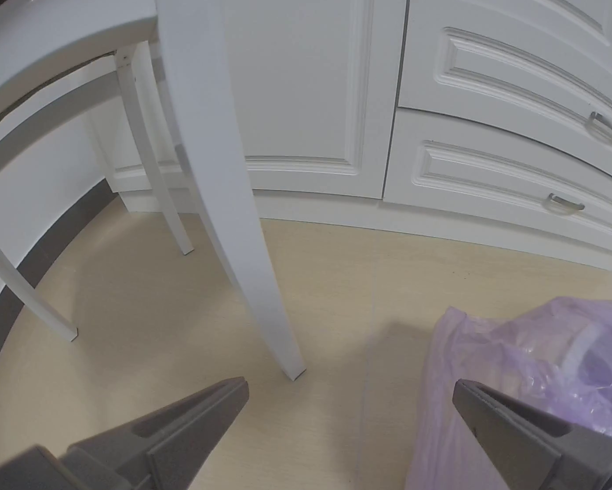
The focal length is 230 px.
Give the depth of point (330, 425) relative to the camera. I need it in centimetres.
I'd say 23.0 cm.
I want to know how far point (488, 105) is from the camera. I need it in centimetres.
25.7 cm, roughly.
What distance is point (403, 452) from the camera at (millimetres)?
I'd say 190 mm.
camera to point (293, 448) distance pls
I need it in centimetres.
Roughly 21.3 cm.
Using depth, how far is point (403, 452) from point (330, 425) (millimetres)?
About 99 mm apart.
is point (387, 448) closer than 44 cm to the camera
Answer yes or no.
Yes.
